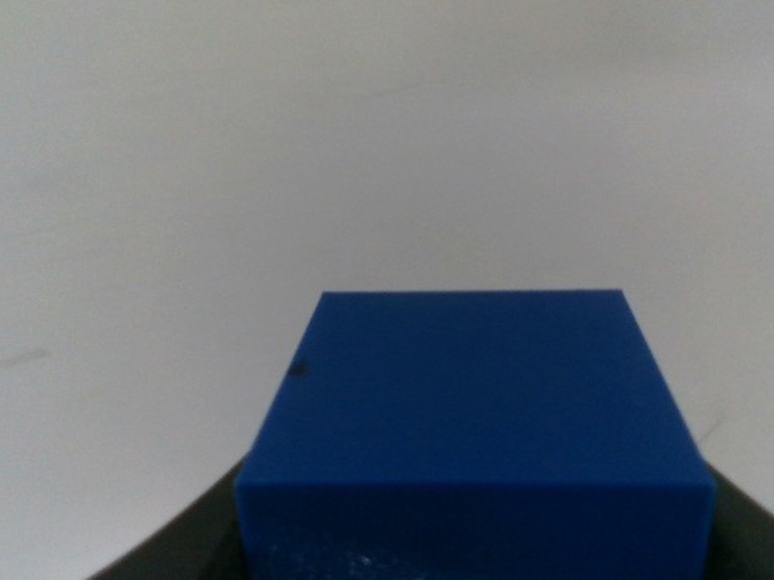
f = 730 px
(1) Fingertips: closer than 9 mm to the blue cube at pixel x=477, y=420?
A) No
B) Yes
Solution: A) No
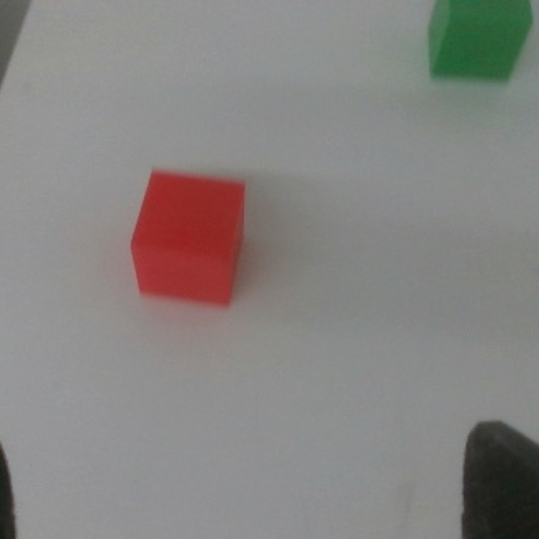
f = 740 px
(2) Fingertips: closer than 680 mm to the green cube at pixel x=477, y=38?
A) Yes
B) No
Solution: A) Yes
